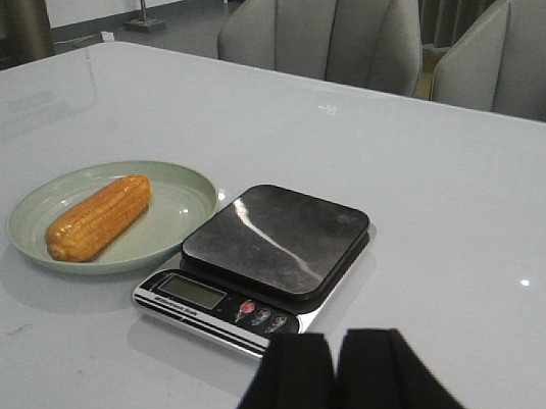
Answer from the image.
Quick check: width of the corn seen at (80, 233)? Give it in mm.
44 mm
